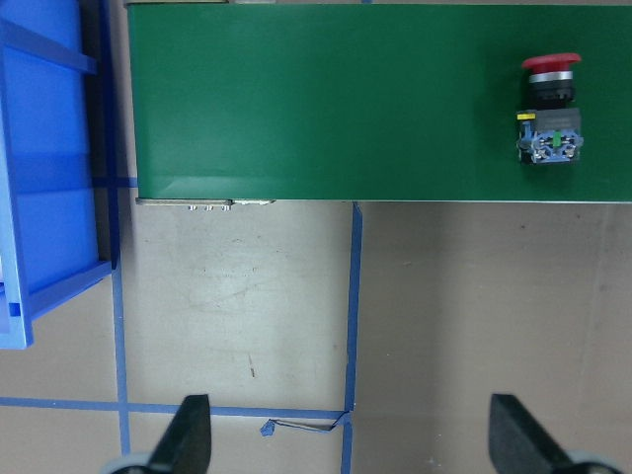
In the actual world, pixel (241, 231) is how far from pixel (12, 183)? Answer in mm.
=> approximately 195 mm
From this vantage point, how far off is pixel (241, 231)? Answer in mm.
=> approximately 452 mm
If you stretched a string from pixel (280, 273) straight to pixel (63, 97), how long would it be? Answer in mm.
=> approximately 246 mm
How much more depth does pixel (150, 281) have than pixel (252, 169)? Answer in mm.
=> approximately 91 mm
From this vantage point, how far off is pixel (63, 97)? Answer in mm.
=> approximately 388 mm
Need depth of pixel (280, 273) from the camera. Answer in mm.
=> approximately 458 mm
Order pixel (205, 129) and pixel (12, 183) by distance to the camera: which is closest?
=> pixel (12, 183)
